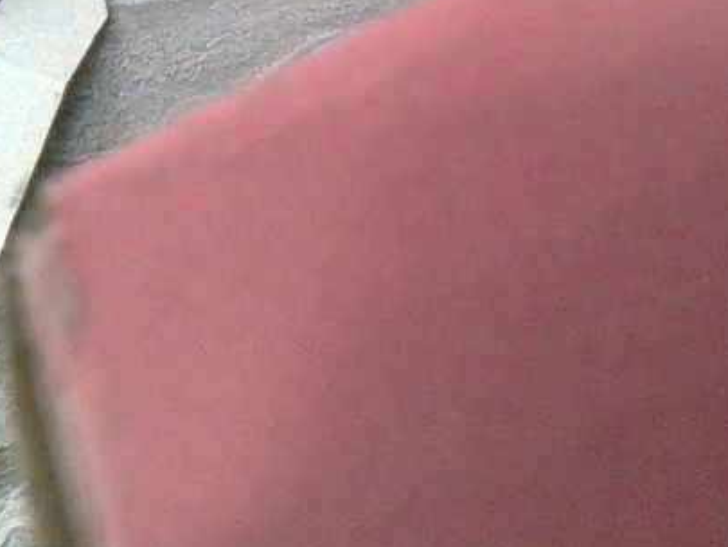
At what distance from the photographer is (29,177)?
6.75 inches

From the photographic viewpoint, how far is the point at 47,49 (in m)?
0.17

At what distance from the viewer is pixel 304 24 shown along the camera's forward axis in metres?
0.17

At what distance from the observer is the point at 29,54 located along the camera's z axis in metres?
0.17

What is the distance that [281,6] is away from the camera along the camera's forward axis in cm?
17.3

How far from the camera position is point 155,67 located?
0.592 feet
